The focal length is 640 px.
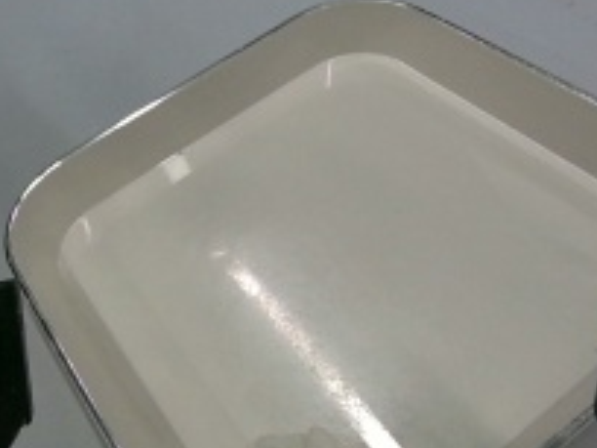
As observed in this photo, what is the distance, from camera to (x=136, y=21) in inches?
10.74

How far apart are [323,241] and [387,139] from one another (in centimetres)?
4.4

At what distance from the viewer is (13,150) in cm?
23.1

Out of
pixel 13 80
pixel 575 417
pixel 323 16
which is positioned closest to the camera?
pixel 575 417

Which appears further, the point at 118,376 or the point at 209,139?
the point at 209,139

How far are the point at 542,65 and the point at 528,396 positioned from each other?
0.389 feet

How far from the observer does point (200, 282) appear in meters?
0.177

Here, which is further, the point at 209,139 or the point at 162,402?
the point at 209,139

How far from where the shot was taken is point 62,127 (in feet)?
0.770

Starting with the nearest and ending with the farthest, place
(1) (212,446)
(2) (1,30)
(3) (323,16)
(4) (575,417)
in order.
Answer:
(4) (575,417) < (1) (212,446) < (3) (323,16) < (2) (1,30)

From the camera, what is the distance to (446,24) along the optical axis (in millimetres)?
205

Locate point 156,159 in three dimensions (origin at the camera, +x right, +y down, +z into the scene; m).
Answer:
(-0.047, -0.021, 0.209)

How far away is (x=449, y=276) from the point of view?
16.7 cm

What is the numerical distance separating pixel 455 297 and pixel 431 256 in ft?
0.046

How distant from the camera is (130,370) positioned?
0.532 ft

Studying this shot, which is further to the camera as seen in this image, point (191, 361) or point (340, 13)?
point (340, 13)

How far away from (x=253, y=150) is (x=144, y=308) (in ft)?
0.212

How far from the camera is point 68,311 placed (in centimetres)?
17.5

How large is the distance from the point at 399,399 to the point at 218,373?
0.148 feet

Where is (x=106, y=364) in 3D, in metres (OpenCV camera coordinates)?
(-0.051, 0.037, 0.164)

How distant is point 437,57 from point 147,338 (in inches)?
5.00

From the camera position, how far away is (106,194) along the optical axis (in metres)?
0.203

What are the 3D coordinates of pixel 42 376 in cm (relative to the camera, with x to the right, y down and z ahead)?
(-7.0, 4.2, 16.7)
